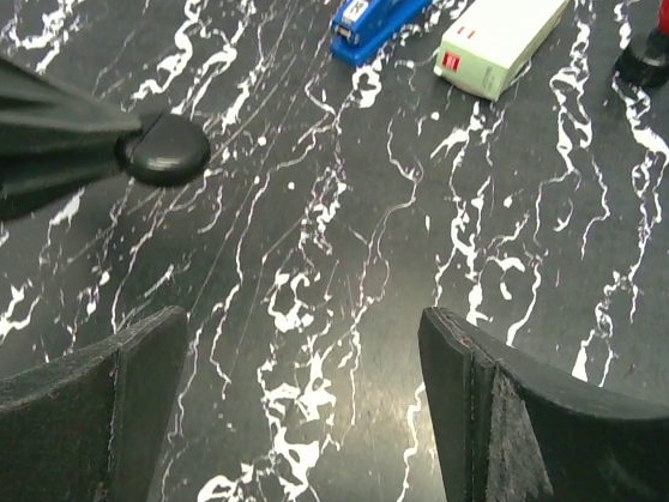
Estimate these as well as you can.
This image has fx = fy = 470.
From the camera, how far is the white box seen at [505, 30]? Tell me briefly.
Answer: Estimated at 35.5 cm.
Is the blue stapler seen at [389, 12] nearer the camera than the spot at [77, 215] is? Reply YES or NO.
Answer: NO
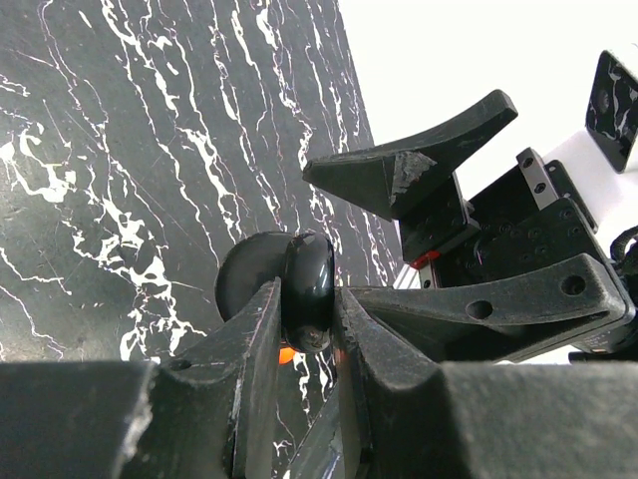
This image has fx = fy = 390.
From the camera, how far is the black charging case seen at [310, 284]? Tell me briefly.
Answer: Estimated at 14.0 cm.
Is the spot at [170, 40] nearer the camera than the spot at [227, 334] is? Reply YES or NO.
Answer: NO
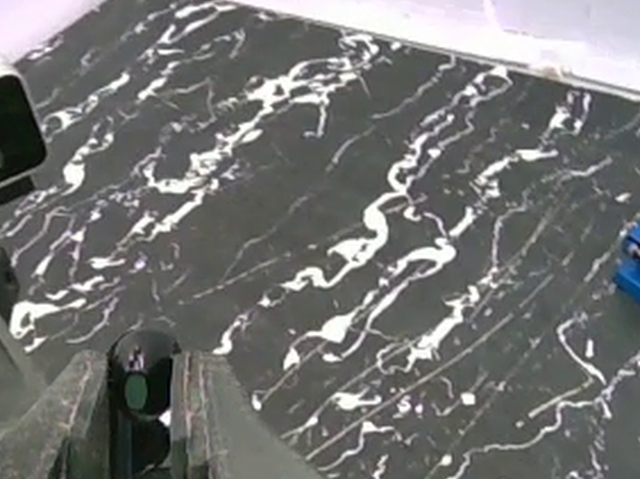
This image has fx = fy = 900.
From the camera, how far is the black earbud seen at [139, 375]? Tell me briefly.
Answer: Estimated at 13.4 cm.
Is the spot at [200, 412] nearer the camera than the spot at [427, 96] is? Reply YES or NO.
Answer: YES
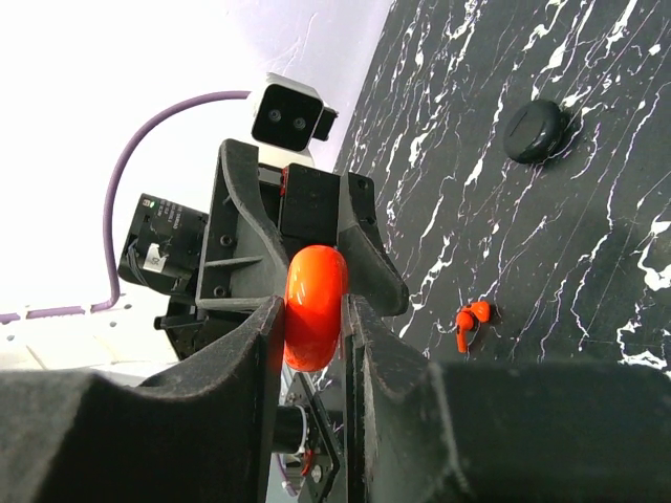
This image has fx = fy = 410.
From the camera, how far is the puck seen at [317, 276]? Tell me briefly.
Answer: Estimated at 14.6 cm.
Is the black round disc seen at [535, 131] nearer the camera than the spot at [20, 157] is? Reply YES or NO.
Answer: YES
